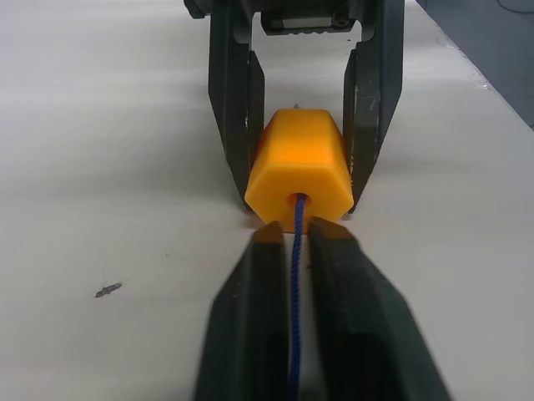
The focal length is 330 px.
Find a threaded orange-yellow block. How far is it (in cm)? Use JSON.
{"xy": [301, 156], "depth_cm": 9.2}
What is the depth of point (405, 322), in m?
0.064
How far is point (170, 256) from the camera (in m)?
0.103
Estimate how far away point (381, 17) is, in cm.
9.6
